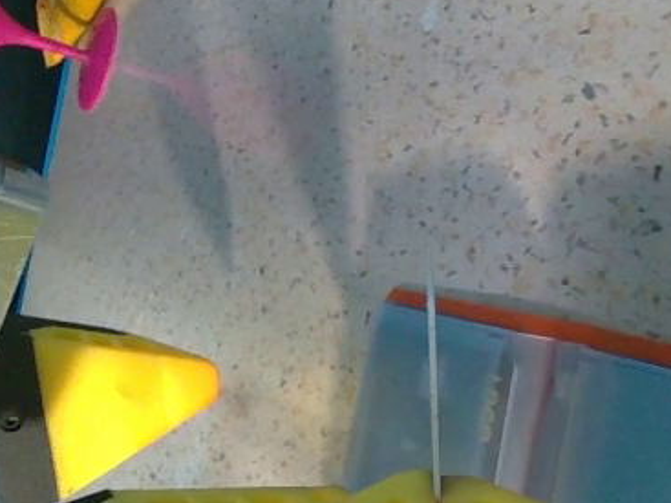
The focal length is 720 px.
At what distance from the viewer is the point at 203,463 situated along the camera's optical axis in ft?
0.99

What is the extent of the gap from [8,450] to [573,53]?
0.678 ft

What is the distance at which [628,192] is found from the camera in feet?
0.50

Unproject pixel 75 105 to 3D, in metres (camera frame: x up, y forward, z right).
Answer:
(0.111, 0.569, -0.194)

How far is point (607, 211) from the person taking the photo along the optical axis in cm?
15.5

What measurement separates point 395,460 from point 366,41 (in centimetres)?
14.2

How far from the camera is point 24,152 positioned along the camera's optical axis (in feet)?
2.16

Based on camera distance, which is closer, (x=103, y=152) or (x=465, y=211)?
(x=465, y=211)

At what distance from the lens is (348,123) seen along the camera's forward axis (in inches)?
9.85

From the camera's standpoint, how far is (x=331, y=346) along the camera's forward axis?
0.24 meters

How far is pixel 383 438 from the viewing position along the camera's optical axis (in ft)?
0.63

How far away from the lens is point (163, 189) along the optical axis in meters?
0.39

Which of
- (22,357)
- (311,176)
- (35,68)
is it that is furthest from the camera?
(35,68)

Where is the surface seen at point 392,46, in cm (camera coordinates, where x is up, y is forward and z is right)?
(6.7, 23.5, 1.9)

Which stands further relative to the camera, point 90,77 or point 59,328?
point 90,77

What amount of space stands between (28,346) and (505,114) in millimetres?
162

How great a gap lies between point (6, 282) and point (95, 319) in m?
0.30

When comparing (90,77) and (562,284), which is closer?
(562,284)

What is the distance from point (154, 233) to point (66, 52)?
8.15 inches

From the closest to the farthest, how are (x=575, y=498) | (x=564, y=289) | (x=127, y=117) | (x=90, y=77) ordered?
1. (x=575, y=498)
2. (x=564, y=289)
3. (x=127, y=117)
4. (x=90, y=77)

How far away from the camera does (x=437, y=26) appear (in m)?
0.22

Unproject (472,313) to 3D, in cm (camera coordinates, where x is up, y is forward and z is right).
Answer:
(-1.6, 18.2, 3.5)

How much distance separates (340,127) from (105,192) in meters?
0.26
